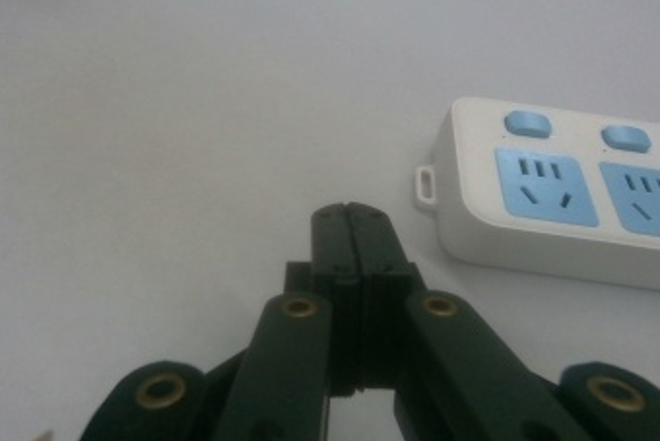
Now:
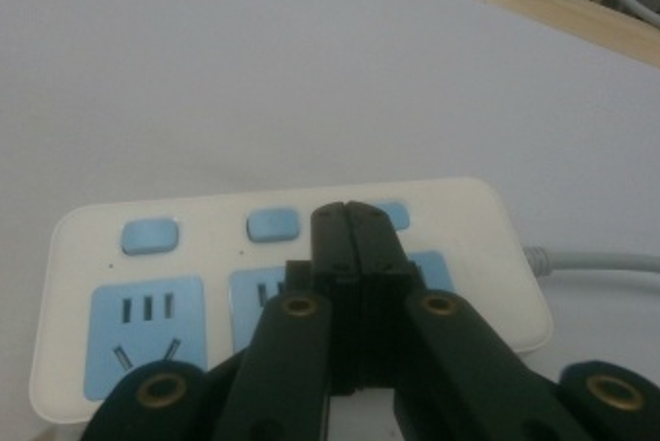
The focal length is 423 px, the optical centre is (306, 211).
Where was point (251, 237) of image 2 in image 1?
[608, 143]
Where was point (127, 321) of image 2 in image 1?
[526, 173]
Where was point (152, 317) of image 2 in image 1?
[545, 175]
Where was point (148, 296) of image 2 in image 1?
[538, 161]
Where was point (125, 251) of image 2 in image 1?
[510, 131]
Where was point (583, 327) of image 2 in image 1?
out of view
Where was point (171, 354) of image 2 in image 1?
[565, 204]
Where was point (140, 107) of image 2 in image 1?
[455, 56]
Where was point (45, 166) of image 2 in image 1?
[390, 81]
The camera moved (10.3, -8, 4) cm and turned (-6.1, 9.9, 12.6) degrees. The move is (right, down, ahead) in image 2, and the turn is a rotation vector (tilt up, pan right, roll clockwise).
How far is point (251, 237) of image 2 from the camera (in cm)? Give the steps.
Match in image 1: (608, 143)
Lens distortion: small
With the camera's turn undone = (608, 143) rotated by (6.1, -9.9, -12.6) degrees = (492, 52)
Shift in x = 492 - 251 = 241 px
Pixels from centre = 492 - 306 = 186 px
Depth = (focal length · move right - pixels from centre · move ahead) / shift = (423 · 10.3 - 186 · 4) / 241 = (4356.9 - 744) / 241 = 3612.9 / 241 = 15.0 cm
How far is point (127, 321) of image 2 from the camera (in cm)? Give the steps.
Match in image 1: (526, 173)
Lens distortion: small
With the camera's turn undone = (526, 173) rotated by (6.1, -9.9, -12.6) degrees = (427, 94)
Shift in x = 427 - 127 = 300 px
Pixels from centre = 427 - 306 = 121 px
Depth = (focal length · move right - pixels from centre · move ahead) / shift = (423 · 10.3 - 121 · 4) / 300 = (4356.9 - 484) / 300 = 3872.9 / 300 = 12.9 cm
